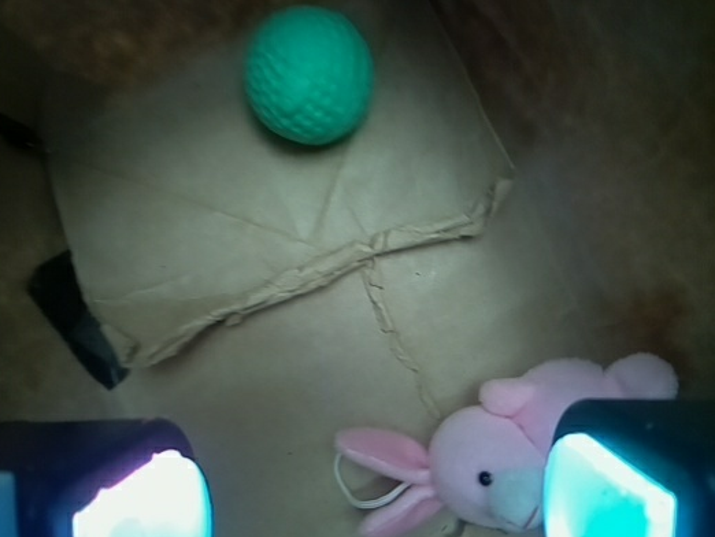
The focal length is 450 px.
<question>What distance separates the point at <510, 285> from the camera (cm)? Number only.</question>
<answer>15.7</answer>
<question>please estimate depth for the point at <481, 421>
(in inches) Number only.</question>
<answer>5.1</answer>
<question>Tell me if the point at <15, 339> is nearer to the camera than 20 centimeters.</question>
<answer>Yes</answer>
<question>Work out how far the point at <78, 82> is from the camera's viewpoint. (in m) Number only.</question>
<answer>0.149</answer>
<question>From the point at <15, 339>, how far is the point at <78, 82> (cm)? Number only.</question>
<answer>8.7</answer>
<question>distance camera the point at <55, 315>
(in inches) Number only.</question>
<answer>5.6</answer>
